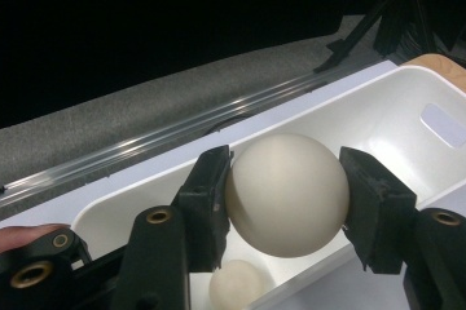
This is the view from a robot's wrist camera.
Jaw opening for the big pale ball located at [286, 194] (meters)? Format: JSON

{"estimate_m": 0.037}

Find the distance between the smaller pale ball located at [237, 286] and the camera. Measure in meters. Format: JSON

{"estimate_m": 0.225}

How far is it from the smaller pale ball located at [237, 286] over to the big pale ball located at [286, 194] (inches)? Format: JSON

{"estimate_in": 6.9}

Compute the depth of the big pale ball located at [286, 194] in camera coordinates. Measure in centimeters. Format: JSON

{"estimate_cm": 8.0}

